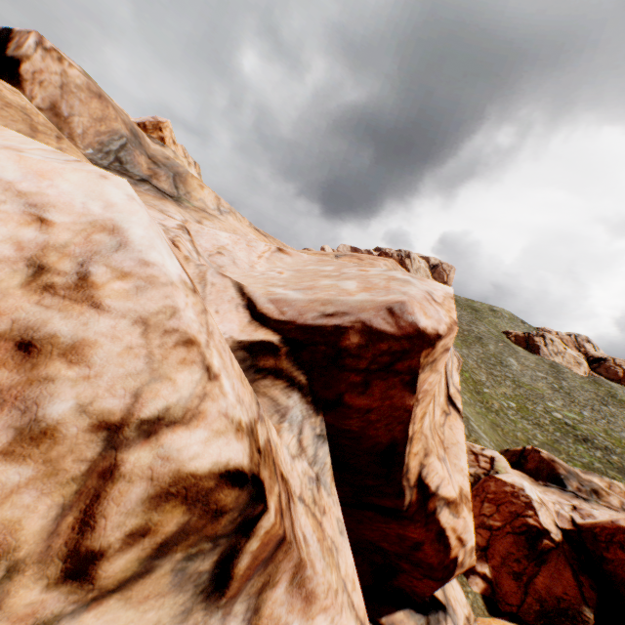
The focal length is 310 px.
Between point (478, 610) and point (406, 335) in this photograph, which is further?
point (478, 610)

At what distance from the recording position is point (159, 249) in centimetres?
392

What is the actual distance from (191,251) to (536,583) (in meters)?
21.7

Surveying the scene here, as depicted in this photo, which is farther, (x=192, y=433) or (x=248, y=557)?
(x=248, y=557)

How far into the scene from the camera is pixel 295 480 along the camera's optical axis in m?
5.13

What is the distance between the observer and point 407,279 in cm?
769

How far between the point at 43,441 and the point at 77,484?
18.1 inches

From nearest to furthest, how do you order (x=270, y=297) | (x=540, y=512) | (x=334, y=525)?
(x=334, y=525) < (x=270, y=297) < (x=540, y=512)

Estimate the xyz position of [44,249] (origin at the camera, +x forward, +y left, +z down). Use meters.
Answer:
(3.15, 2.71, -0.64)

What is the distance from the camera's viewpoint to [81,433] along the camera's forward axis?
276 cm

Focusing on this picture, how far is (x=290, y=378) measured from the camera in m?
5.87

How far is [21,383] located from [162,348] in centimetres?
114

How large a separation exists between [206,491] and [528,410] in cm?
5111

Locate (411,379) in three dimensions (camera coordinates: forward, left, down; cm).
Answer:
(622, -197, 133)

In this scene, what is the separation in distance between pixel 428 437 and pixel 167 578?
6534 mm

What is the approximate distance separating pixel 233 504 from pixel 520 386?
58.0m

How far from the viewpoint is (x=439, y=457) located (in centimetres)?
815

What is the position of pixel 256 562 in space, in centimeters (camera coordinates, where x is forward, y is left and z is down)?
(360, 65, 289)

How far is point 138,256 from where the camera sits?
12.0 ft

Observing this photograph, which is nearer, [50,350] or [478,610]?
[50,350]

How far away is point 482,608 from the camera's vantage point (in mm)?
14844

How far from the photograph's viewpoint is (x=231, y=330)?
20.3ft

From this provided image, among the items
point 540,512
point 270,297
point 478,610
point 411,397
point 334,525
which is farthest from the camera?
point 540,512
